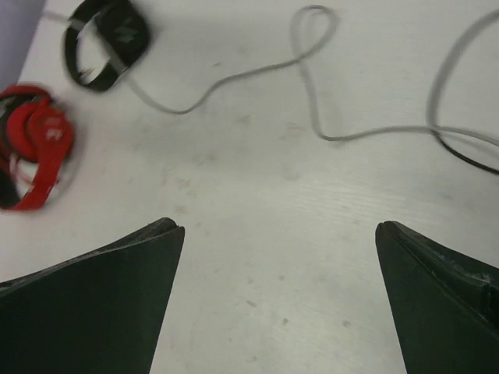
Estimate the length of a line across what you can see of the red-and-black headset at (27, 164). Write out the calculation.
Physical size ≈ 18.5 cm
Opposite edges: (22, 210), (38, 87)
Size in pixels = √((38 - 22)² + (210 - 87)²) = 124 px
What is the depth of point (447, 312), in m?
0.087
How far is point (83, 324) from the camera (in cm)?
7.8
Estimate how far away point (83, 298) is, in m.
0.078
